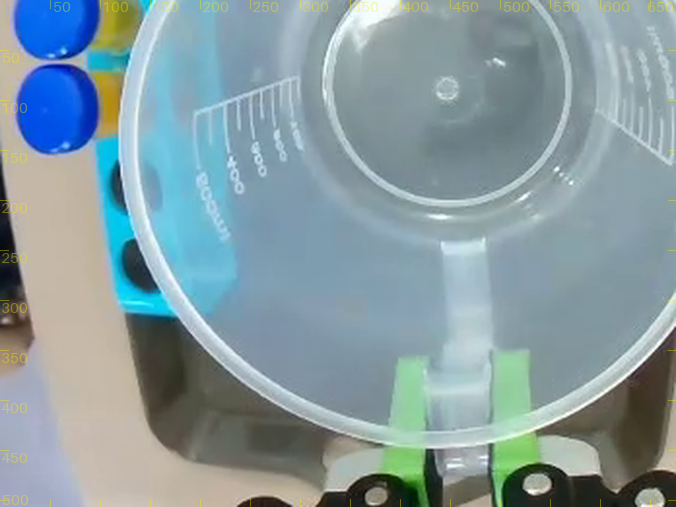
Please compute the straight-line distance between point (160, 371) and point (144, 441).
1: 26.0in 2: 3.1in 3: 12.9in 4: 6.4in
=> 2
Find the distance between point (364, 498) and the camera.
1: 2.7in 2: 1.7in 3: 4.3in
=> 3
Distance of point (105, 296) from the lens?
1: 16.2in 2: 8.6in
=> 1
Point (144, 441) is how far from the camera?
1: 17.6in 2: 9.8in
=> 1
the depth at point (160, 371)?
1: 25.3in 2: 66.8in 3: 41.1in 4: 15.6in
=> 4
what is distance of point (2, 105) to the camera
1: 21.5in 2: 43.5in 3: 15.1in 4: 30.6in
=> 3
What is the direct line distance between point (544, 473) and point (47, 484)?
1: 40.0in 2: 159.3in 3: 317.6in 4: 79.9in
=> 4
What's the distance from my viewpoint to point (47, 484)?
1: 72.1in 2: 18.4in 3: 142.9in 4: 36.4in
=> 1
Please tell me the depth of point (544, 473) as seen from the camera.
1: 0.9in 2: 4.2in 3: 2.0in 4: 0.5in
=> 2
